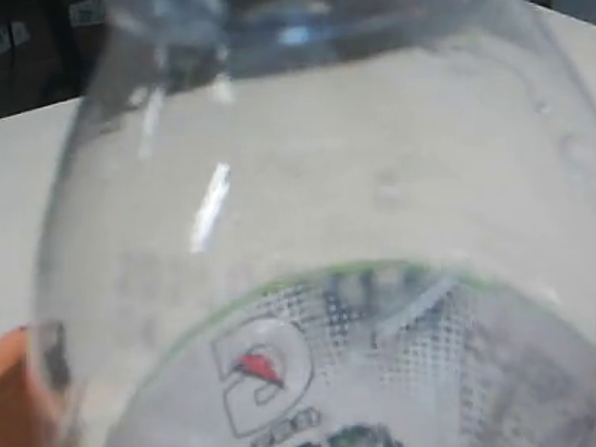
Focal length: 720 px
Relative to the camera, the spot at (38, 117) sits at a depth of 58.2 centimetres.
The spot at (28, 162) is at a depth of 51.5 centimetres.
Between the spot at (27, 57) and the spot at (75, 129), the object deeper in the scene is the spot at (27, 57).
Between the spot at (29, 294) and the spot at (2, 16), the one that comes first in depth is the spot at (29, 294).
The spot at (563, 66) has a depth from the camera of 47.8 centimetres.
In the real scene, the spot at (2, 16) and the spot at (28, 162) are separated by 114.8 centimetres, point to point.
